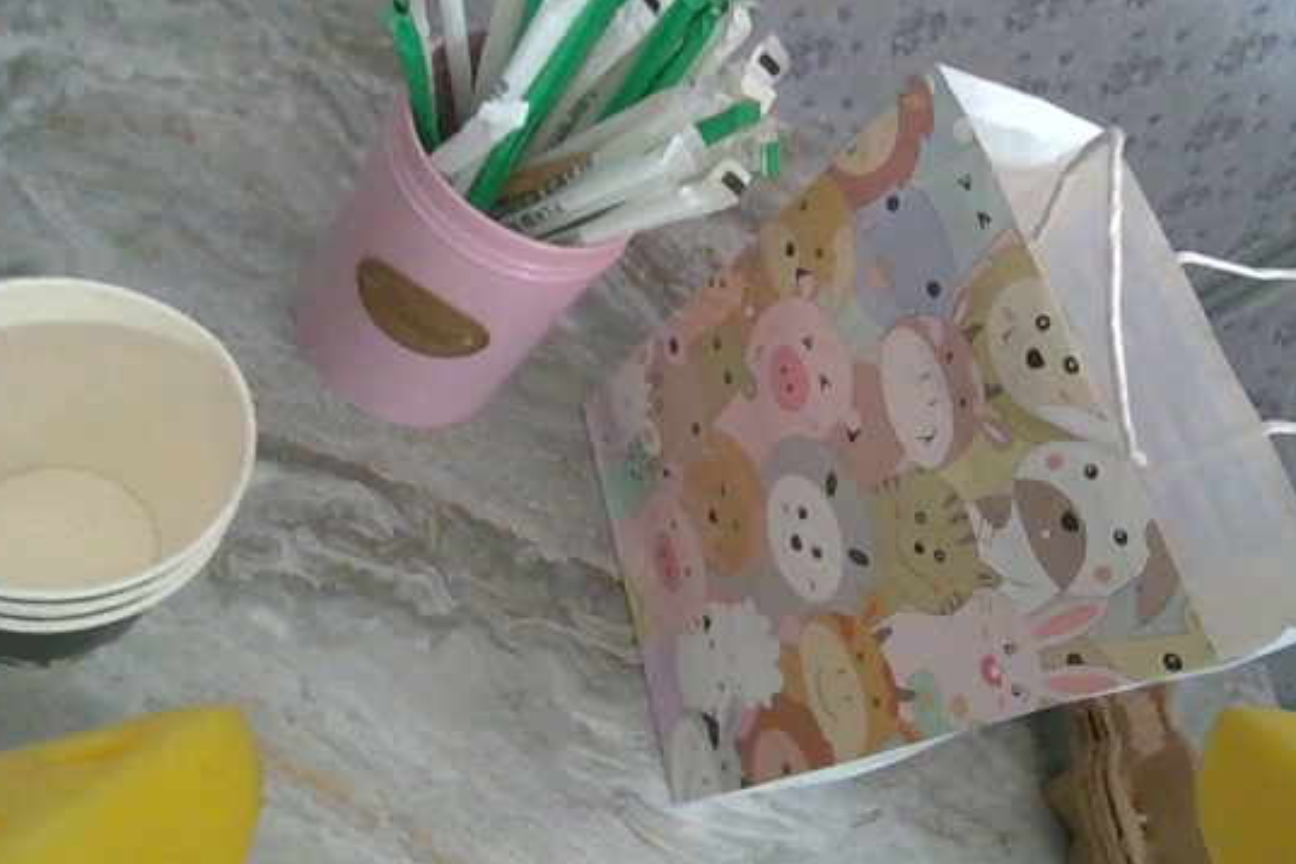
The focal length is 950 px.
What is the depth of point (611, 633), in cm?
46.3
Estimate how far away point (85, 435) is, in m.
0.311
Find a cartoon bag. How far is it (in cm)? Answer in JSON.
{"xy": [940, 469], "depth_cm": 32.8}
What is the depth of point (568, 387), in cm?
51.4
